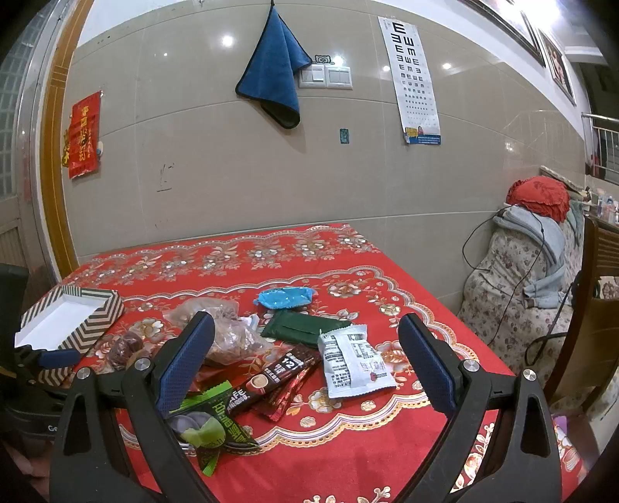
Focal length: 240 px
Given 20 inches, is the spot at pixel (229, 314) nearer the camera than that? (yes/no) yes
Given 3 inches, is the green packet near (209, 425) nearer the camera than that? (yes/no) no
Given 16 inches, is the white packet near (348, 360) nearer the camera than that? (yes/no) yes
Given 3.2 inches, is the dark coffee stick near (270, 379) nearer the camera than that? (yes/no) no
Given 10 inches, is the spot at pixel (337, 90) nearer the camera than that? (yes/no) no
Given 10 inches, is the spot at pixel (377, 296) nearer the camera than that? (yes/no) no
